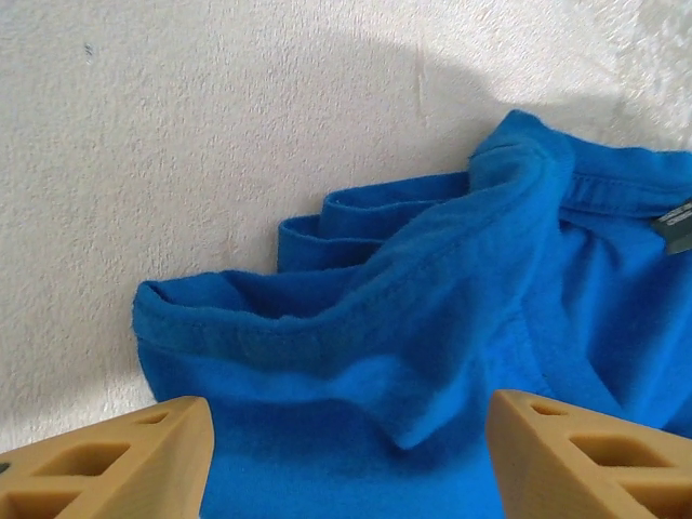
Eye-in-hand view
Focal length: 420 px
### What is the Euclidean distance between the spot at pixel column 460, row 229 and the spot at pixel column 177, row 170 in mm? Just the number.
69

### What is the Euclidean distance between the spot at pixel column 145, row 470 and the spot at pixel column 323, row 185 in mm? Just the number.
81

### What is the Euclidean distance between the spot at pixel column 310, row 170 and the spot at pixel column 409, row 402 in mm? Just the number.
67

